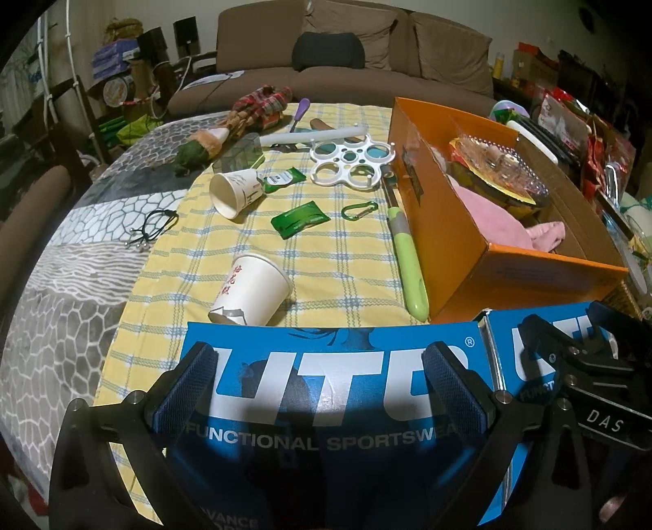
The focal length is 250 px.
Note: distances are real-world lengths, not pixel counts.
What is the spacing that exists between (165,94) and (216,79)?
27.2 centimetres

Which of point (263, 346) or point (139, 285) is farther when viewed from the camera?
point (139, 285)

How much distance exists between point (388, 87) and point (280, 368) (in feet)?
3.734

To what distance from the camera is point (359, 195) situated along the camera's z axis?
0.279 m

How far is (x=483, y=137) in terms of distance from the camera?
298mm

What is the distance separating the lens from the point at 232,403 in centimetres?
9.7

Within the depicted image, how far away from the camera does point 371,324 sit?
18.0 cm

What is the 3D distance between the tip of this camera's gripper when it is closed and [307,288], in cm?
7.1

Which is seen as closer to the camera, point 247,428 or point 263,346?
point 247,428

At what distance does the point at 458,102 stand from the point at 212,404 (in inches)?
52.05

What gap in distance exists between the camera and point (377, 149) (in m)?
0.304

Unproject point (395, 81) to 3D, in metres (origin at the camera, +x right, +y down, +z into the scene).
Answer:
(0.337, -0.856, 0.859)

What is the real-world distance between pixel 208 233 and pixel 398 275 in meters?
0.190

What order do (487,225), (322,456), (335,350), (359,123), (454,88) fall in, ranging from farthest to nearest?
(454,88) > (359,123) > (487,225) > (335,350) > (322,456)

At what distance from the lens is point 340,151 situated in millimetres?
309

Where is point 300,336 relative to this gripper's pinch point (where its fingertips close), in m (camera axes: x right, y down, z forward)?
(-0.009, -0.002, -0.009)

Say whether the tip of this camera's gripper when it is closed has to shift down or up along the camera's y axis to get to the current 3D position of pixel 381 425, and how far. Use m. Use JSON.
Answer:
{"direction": "down", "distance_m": 0.031}

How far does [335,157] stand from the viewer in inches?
12.11

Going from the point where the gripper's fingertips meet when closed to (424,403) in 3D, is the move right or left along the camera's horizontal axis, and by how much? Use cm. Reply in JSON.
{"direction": "right", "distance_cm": 4.7}

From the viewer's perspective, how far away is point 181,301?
0.189m

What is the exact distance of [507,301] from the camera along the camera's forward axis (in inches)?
5.76

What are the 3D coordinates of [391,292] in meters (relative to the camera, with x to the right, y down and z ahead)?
(0.058, 0.017, 0.197)

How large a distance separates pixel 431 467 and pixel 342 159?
32.1 centimetres

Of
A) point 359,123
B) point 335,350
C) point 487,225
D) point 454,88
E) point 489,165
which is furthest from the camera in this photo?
point 454,88

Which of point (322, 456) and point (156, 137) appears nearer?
point (322, 456)

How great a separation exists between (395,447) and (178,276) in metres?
0.215

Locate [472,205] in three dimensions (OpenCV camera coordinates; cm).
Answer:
(14.4, -6.2, 20.0)
